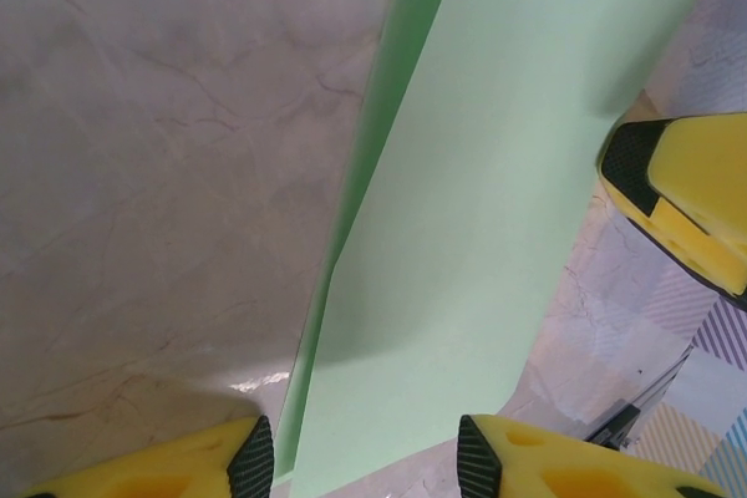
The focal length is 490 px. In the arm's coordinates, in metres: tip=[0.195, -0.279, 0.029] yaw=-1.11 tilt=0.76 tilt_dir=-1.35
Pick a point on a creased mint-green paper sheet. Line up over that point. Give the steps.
Creased mint-green paper sheet: pixel (544, 44)
Where the gripper would land: (321, 400)
Error right in the image ≈ 0.057 m
Error up in the image ≈ 0.061 m
Image right, in the arm's axes = (cos(yaw), sin(yaw)) = (cos(-1.11), sin(-1.11)) = (0.445, -0.896)
Image up, in the arm's axes = (-sin(yaw), cos(yaw)) = (0.896, 0.445)
Move = error right * image right + error up * image up = 0.057 * (0.445, -0.896) + 0.061 * (0.896, 0.445) = (0.080, -0.024) m
New position = tip + move = (0.195, -0.279) + (0.080, -0.024) = (0.275, -0.303) m
Length of the move = sqrt(0.080^2 + (-0.024)^2) = 0.084 m
Already lined up (within 0.02 m)? 0.084 >= 0.02, so no
